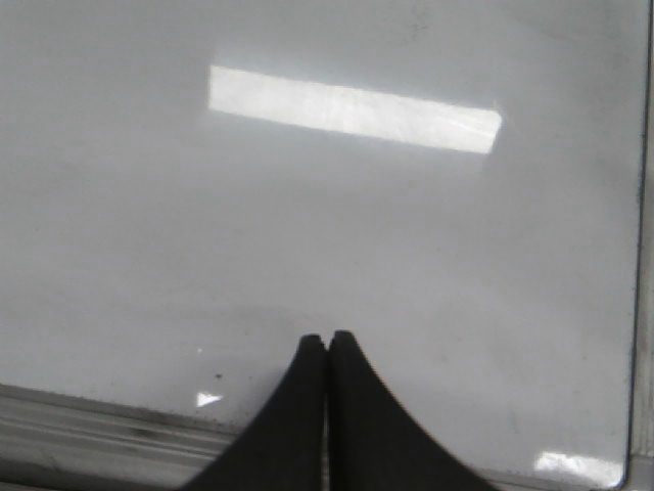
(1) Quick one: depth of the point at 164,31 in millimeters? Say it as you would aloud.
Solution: One hundred ninety-eight millimetres
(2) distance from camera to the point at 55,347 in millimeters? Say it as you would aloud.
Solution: One hundred sixty-nine millimetres
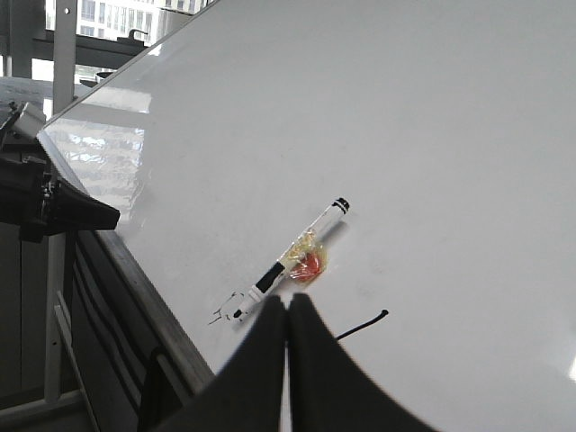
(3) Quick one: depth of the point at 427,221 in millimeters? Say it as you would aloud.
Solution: Three hundred seventy-two millimetres
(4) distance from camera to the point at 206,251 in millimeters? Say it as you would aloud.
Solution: Four hundred sixty-one millimetres
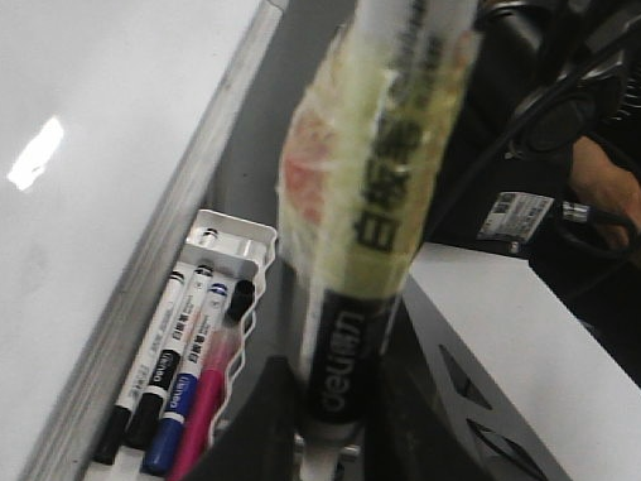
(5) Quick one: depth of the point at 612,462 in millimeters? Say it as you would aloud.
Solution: Four hundred six millimetres
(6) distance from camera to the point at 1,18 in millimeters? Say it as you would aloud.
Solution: Two hundred sixty-one millimetres
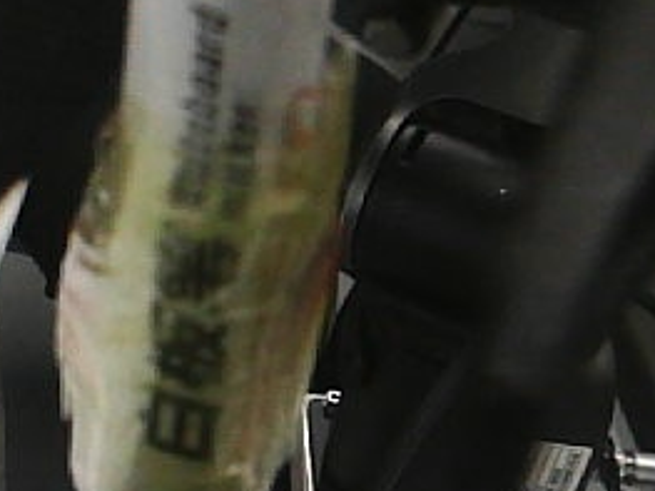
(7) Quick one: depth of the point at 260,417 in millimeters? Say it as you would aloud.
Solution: One hundred one millimetres
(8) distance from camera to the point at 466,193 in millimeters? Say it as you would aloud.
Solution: Four hundred eighteen millimetres
